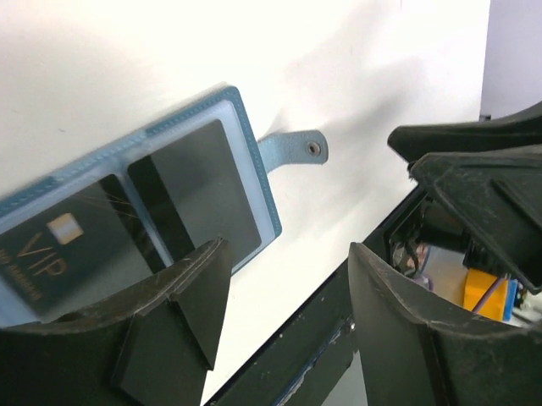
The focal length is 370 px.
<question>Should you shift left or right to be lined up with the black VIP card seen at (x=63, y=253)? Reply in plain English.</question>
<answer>Left, that's it.</answer>
